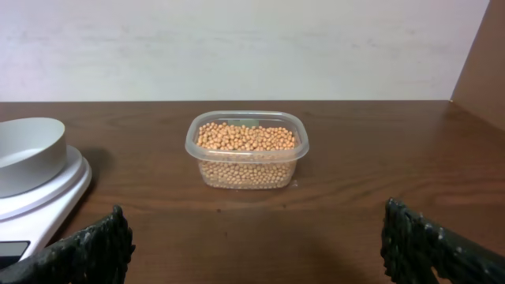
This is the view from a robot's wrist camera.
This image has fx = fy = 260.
1. Advance the TCP 10in along its approach direction: would it remain short of the scale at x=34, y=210?
No.
2. Estimate how far the bowl at x=32, y=136 sits to the left or right of the gripper tips. (Unit: inches) Reply in plain English.
Best guess: 11.0in left.
3. how far ahead along the gripper direction is the bowl at x=32, y=136
(Unit: inches) Reply in plain English.
Roughly 8.8in ahead of the tips.
4. How far do I need to slide sideways to line up with the scale? (Unit: inches) Reply in plain English.
9.3in left, roughly.
